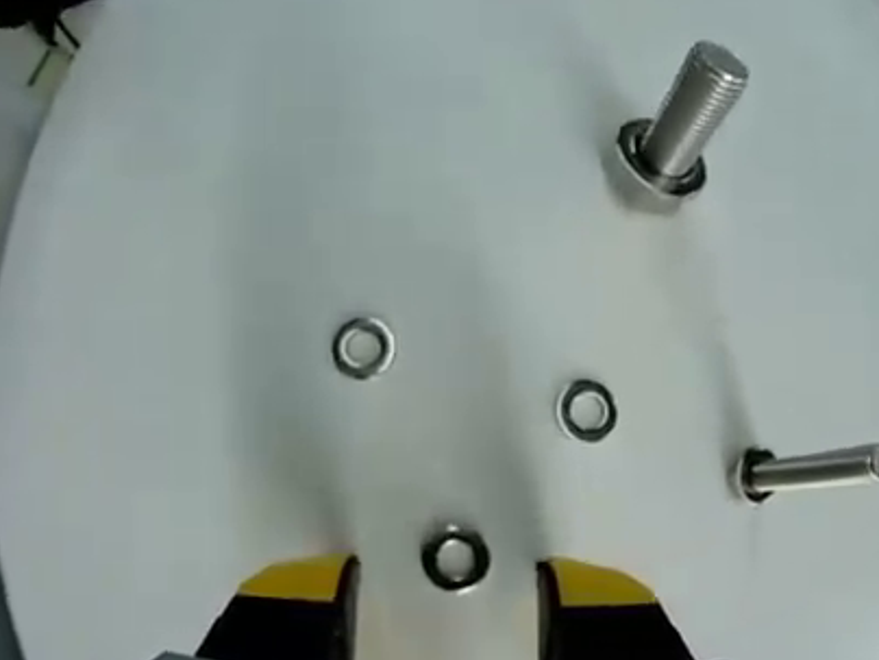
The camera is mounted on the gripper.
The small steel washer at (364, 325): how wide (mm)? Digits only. 19
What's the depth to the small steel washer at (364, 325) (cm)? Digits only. 14.0
